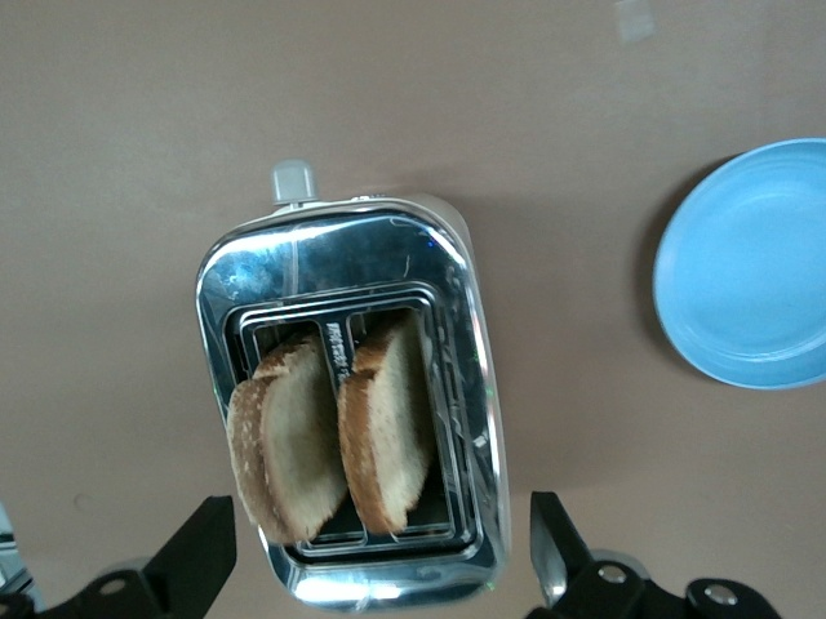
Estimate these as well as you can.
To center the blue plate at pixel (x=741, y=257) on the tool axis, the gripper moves 10.8 in to the right and 3.5 in up.
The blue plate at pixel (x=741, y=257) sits 15.0 in from the gripper's fingertips.
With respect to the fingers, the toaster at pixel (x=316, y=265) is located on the left.
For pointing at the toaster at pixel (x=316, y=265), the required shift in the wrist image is up.
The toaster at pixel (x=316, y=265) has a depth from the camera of 9.9 in.
